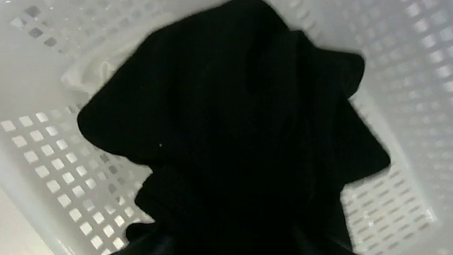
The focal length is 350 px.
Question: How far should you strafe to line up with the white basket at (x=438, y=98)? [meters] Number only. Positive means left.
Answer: -0.14

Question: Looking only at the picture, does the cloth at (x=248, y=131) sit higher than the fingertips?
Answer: Yes.

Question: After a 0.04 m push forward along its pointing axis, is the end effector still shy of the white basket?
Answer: Yes.

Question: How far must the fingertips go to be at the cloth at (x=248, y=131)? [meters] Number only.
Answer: 0.03

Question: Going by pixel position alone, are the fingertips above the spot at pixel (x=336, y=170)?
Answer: No.

